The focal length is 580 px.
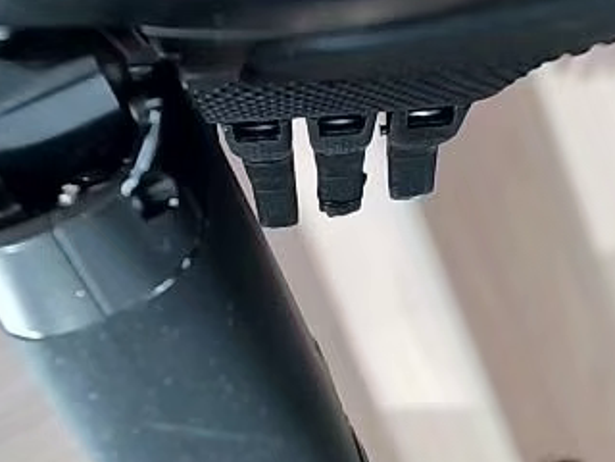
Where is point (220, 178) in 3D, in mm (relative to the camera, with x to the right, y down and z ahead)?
(-10, -6, 64)

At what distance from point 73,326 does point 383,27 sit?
0.041 meters

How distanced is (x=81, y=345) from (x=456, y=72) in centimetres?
5.1

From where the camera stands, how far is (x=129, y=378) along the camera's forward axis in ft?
0.198

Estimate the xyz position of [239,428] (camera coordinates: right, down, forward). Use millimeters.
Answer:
(-8, 23, 66)

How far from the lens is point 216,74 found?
0.063m

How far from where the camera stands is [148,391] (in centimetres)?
6.1

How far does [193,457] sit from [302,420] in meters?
0.014

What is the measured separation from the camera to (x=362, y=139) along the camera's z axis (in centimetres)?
13.8

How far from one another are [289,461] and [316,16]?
0.164ft

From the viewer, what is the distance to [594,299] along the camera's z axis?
632 mm

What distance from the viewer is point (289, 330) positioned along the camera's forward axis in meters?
0.071

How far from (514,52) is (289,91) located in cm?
2.6

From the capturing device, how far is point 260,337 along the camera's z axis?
0.066 meters

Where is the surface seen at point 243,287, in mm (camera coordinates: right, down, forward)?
(-7, 6, 64)

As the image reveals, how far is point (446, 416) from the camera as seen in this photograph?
387 millimetres

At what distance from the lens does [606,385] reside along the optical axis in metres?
0.663
